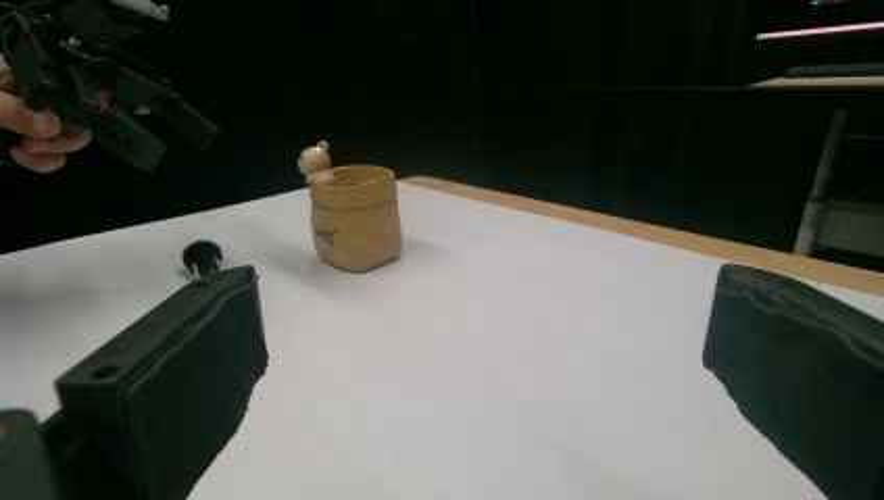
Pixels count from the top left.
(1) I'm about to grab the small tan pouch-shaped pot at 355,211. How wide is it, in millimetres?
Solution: 75
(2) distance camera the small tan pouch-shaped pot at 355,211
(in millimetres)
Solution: 370
